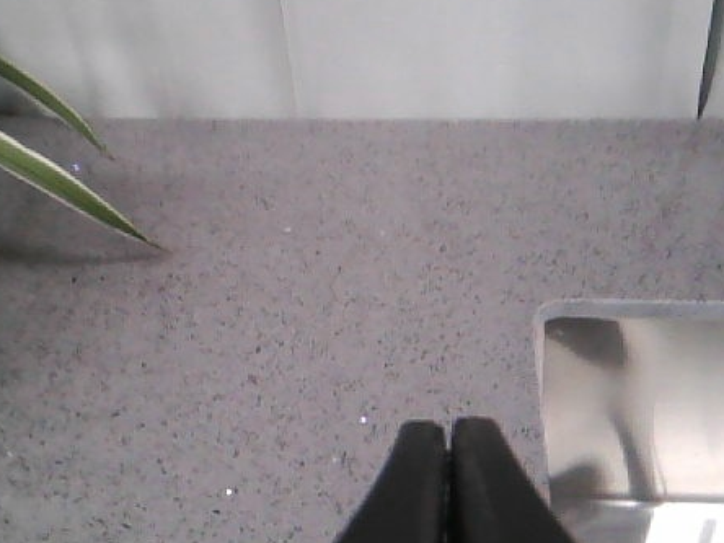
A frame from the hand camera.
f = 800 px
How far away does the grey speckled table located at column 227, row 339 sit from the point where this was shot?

43.5 centimeters

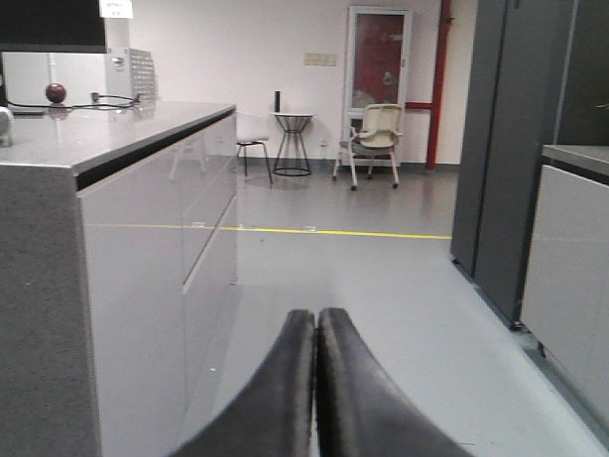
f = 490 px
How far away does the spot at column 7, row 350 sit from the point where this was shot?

73.9 centimeters

